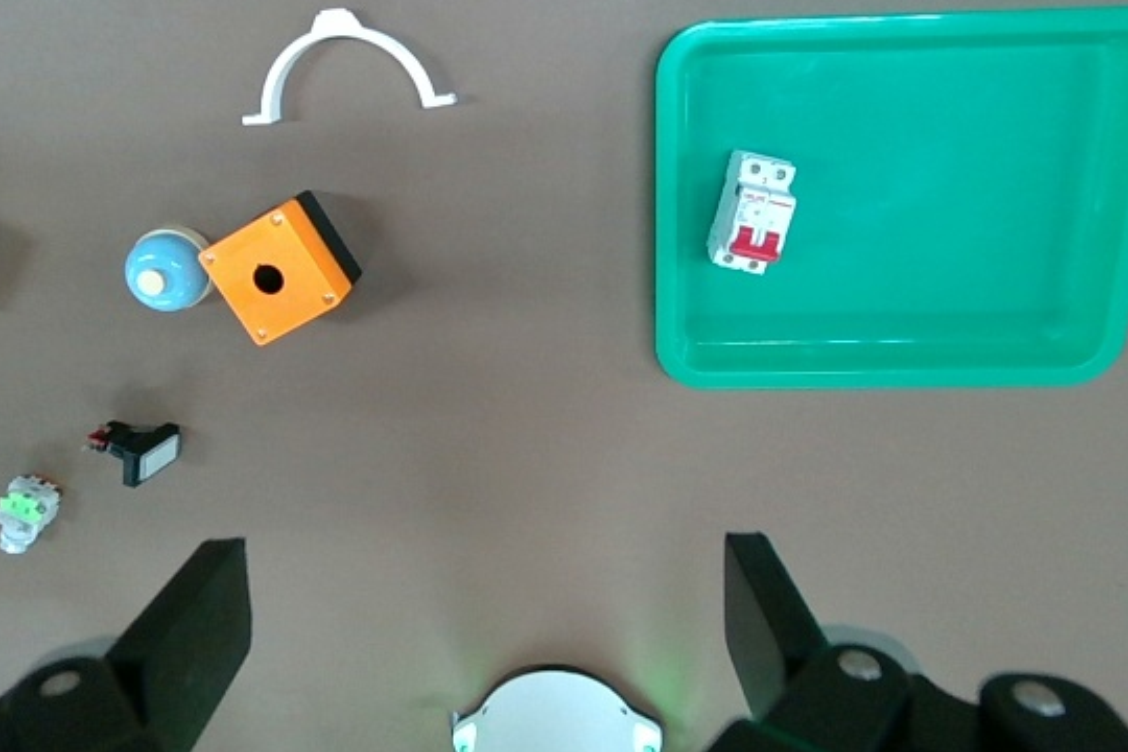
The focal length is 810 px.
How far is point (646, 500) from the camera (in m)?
0.664
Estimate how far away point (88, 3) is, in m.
0.572
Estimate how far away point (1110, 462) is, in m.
0.630
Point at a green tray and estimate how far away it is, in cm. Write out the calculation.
Position in the image: (974, 153)
Edges: (914, 15), (919, 385)
Size in pixels = √((919 − 914)² + (385 − 15)²) = 370 px
True size ≈ 26.3 cm
Distance from the camera = focal length × true size / size in pixels = 810 × 26.3 / 370 = 57.6 cm
